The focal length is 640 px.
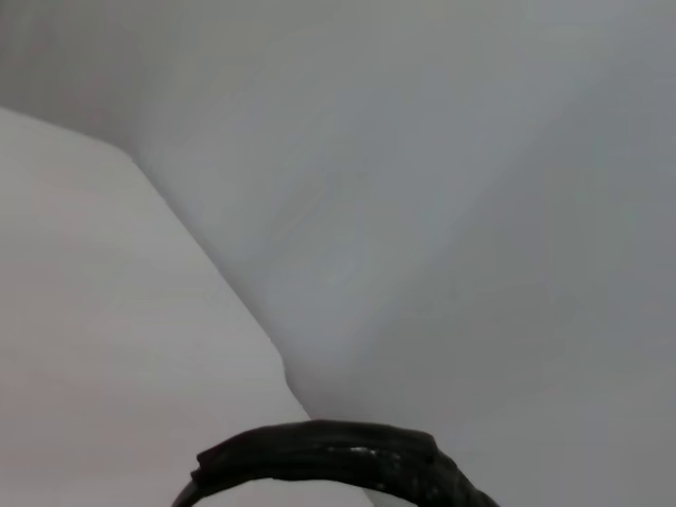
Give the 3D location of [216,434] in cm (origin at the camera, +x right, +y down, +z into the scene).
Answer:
(-8.7, 12.2, 43.5)

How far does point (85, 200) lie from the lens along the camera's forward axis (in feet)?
2.080

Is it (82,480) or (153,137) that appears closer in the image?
(82,480)

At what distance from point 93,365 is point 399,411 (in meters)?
0.234

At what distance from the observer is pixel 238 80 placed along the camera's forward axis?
71.1cm

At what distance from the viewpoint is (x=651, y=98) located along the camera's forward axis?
42.9cm

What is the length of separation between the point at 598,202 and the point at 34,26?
3.073ft

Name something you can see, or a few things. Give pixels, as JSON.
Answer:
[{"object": "handle", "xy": [327, 453]}]

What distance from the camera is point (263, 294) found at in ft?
2.082

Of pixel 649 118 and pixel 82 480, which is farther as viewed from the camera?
pixel 649 118

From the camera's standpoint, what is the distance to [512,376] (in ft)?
1.512

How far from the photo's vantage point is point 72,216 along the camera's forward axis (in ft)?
1.926

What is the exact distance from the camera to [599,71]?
1.490 feet

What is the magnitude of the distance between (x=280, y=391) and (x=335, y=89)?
288mm

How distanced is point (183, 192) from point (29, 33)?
502 mm

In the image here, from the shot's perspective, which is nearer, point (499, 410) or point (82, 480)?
point (82, 480)

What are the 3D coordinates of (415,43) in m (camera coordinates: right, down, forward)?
(0.061, -0.185, 0.561)

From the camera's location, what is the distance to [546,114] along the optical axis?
47.4cm
